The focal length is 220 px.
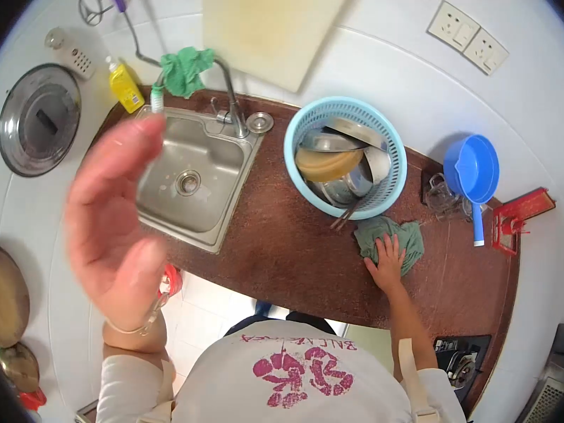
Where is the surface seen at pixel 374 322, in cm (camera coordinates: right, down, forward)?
(25.4, 31.0, 51.0)

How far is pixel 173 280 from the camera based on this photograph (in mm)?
1058

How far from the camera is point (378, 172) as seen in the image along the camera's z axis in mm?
467

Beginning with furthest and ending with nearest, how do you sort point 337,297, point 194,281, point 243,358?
point 194,281
point 337,297
point 243,358

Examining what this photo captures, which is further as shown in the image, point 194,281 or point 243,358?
point 194,281

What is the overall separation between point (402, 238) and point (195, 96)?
31.84 inches

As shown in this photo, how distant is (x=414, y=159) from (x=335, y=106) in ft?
1.129

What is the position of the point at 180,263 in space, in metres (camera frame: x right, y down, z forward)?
(-0.275, 0.140, 0.533)

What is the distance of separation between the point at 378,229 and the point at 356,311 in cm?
23.0

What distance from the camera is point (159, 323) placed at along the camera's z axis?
23.8cm

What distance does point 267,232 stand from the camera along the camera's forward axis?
56.7cm

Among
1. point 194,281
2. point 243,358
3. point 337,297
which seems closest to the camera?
point 243,358

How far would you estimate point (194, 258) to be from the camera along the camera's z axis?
54.6 cm

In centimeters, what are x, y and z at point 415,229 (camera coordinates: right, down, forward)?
(40.0, 5.6, 56.0)

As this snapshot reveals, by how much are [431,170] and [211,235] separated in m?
0.728

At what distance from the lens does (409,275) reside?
540mm

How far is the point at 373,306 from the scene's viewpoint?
52.0 cm

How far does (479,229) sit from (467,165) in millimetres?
192

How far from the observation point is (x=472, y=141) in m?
0.406

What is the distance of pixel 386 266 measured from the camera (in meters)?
0.498

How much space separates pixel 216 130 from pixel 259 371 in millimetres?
656

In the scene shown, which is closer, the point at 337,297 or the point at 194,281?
the point at 337,297
